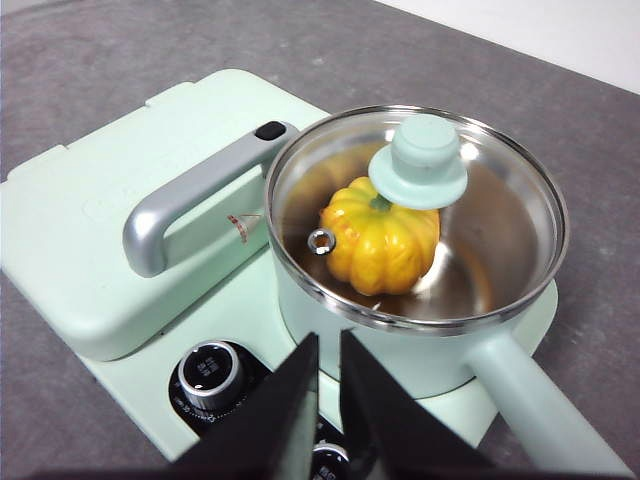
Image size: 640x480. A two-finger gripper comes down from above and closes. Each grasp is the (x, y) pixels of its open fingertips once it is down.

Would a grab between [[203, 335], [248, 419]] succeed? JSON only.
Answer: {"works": true}

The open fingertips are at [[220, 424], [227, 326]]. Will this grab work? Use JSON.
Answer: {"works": false, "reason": "blocked"}

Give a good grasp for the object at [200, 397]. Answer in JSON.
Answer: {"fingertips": [[178, 407], [250, 357]]}

